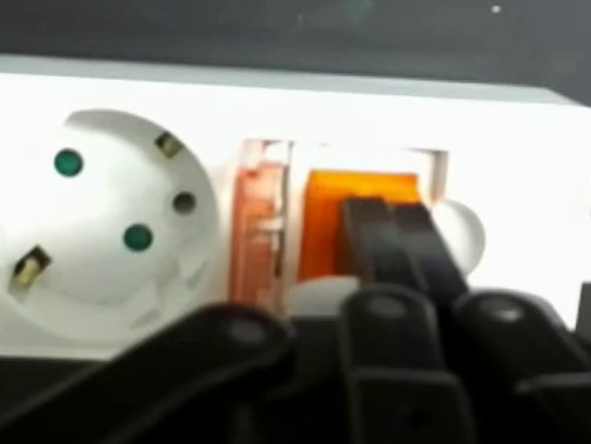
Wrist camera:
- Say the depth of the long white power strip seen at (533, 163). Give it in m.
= 0.179
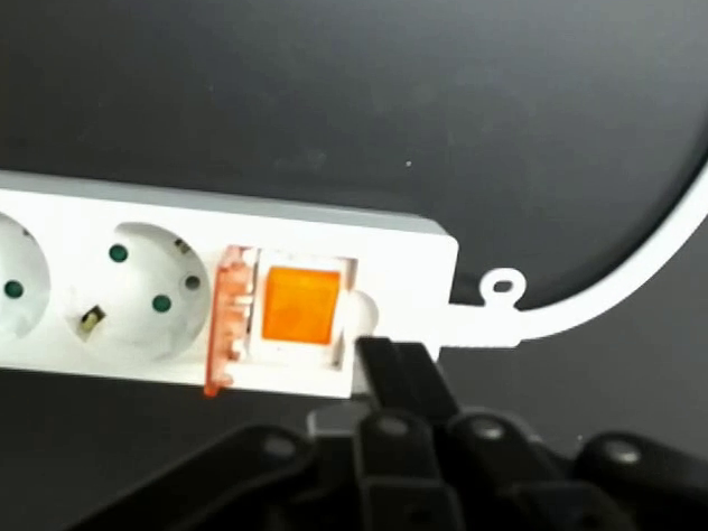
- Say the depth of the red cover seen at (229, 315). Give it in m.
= 0.214
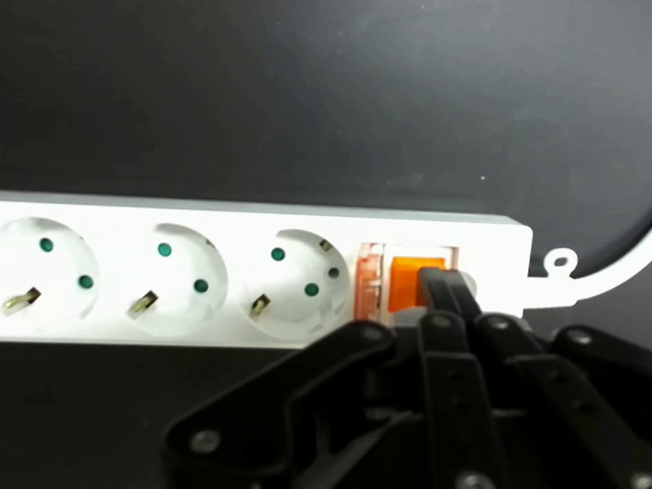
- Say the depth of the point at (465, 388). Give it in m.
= 0.093
